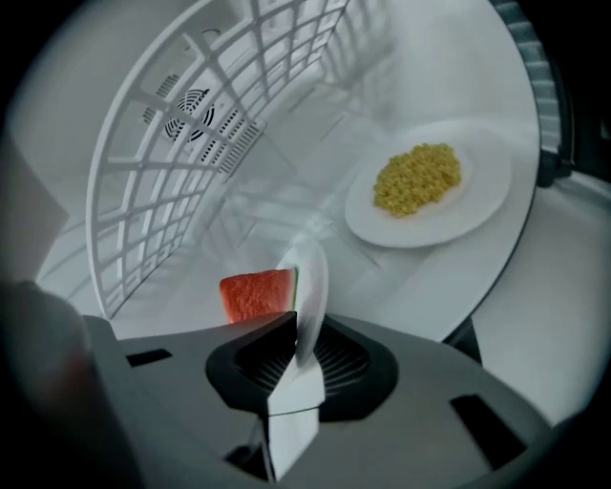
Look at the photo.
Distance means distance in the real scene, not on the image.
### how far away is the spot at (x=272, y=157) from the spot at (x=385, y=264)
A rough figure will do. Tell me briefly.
Close to 8 in.

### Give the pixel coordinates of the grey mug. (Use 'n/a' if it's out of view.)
n/a

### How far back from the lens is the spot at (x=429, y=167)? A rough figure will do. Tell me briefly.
Estimated at 3 in.

